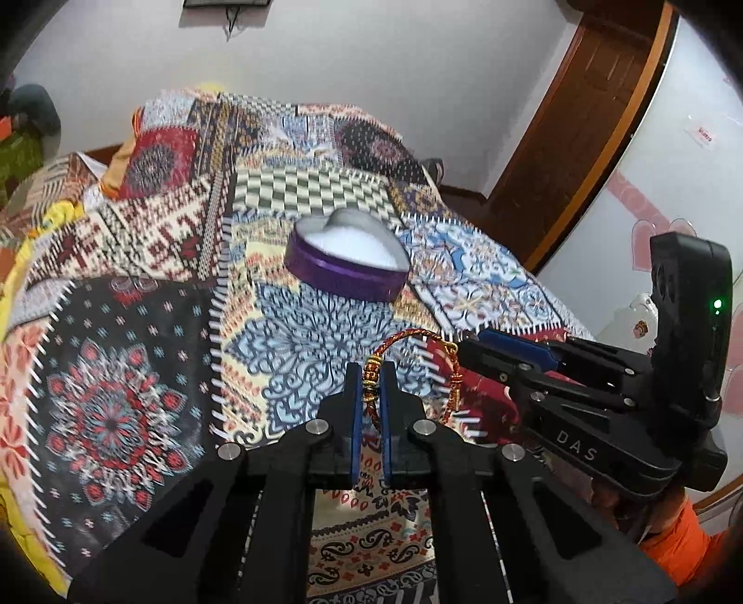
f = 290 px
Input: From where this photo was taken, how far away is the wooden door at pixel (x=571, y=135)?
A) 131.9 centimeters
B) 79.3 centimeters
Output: A
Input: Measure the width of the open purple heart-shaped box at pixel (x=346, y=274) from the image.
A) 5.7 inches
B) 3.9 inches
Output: B
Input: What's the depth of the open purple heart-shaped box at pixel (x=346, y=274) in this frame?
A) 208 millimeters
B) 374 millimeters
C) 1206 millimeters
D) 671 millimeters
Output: A
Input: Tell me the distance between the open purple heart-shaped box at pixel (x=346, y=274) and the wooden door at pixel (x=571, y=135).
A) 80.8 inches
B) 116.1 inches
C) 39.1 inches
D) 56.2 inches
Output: A
